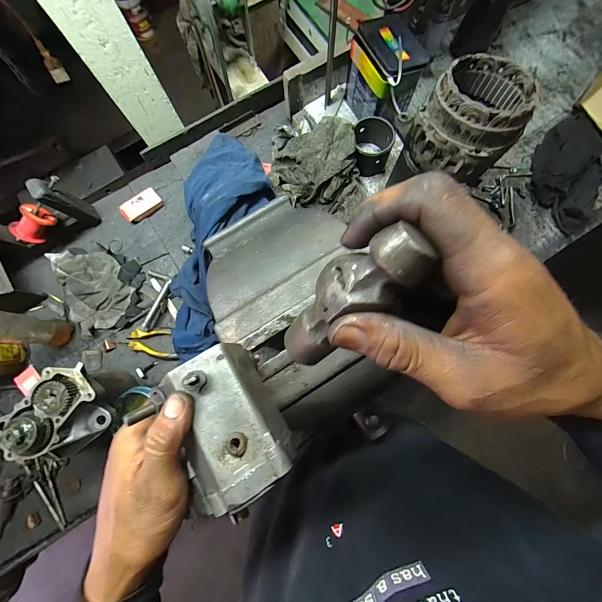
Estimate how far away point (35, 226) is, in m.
0.496
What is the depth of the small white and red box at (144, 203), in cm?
60.2
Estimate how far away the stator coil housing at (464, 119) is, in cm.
36.4
